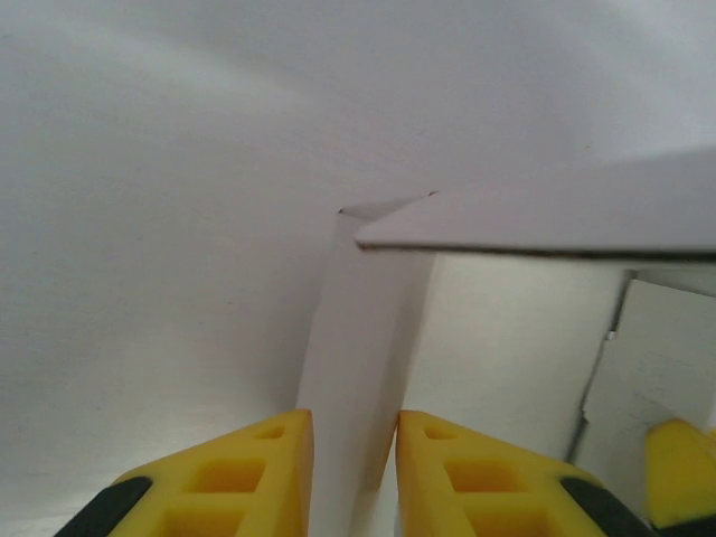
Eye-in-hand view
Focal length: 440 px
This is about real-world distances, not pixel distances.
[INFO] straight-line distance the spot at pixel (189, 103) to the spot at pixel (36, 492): 4.2 inches
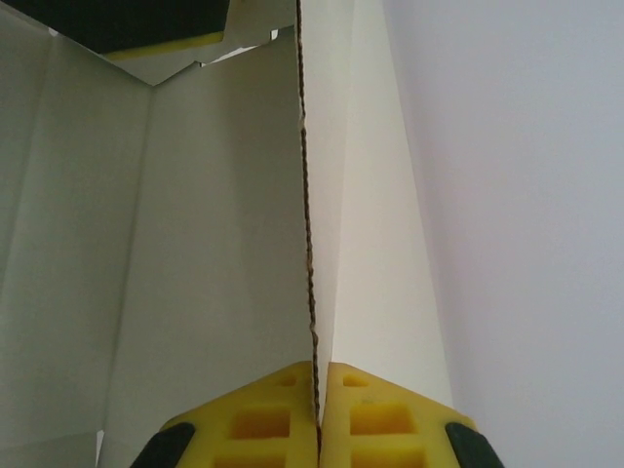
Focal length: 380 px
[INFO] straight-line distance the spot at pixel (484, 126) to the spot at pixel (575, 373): 14.8 inches
